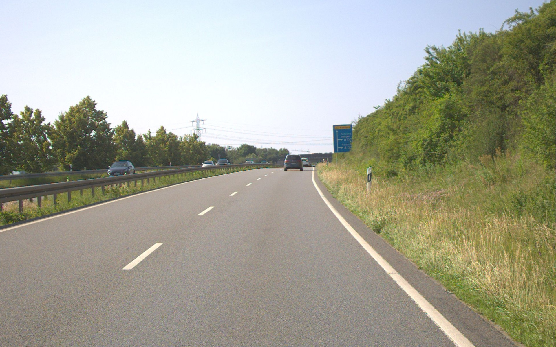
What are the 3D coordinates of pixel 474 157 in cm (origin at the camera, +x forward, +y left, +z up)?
(3469, -693, 43)

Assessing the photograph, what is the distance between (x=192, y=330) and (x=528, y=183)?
52.9 ft

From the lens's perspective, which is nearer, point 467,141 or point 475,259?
point 475,259

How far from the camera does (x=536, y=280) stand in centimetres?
1056

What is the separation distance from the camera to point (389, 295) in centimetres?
1105

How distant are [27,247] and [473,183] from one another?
15.2m

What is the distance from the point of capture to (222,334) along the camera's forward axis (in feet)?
28.2

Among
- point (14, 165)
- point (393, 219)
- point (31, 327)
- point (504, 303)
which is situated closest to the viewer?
point (31, 327)

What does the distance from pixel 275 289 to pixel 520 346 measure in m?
4.12

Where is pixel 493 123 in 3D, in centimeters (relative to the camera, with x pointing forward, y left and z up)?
(3043, -668, 141)

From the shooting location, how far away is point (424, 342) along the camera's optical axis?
8.23 meters

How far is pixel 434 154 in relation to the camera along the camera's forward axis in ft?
123

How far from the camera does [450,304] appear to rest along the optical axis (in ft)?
34.1

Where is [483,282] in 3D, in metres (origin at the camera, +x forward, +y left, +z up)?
(10.99, -2.29, -1.24)

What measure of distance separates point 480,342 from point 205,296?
3.60m

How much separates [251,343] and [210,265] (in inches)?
232

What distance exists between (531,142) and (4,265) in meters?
15.6

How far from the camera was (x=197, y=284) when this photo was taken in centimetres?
1187

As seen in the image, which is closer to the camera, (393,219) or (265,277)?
(265,277)

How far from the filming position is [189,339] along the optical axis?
828 cm

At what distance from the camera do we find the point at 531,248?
12.5m

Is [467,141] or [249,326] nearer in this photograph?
[249,326]

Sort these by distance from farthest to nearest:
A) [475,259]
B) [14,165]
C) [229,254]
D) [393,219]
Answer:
[14,165] → [393,219] → [229,254] → [475,259]
